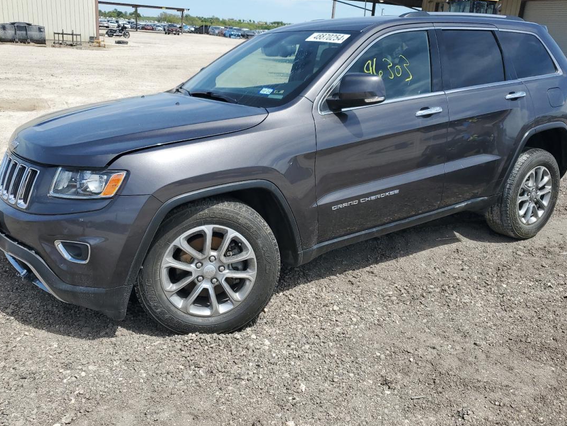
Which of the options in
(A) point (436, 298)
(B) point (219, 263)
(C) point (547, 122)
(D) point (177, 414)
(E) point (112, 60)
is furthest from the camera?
(E) point (112, 60)

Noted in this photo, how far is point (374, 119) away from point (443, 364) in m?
1.61

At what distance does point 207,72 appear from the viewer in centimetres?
437

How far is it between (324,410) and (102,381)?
3.86ft

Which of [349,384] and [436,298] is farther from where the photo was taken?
[436,298]

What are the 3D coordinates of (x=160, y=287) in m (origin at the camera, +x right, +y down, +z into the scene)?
(-0.69, 0.42, 3.03)

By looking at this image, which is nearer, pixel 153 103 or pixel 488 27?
pixel 153 103

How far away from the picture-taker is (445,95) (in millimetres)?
3968

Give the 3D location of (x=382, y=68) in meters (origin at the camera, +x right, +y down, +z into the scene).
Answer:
(0.69, -1.01, 3.72)

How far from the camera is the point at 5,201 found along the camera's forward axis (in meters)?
3.17

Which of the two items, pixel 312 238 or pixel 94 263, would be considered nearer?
pixel 94 263

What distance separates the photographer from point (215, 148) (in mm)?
2983

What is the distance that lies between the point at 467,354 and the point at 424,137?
1.54m

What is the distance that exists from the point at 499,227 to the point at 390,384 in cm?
250

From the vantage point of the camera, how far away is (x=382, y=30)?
12.2 feet

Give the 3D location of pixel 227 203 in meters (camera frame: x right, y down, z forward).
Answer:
(-0.32, -0.06, 3.11)

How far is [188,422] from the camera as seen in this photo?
2.58 m

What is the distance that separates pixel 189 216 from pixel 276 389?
104cm

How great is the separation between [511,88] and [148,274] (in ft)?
10.8

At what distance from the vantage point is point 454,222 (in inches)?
213

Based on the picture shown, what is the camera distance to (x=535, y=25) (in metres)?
4.87

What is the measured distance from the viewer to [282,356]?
10.2 feet

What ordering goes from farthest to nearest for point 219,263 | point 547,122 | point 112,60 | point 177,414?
point 112,60 → point 547,122 → point 219,263 → point 177,414
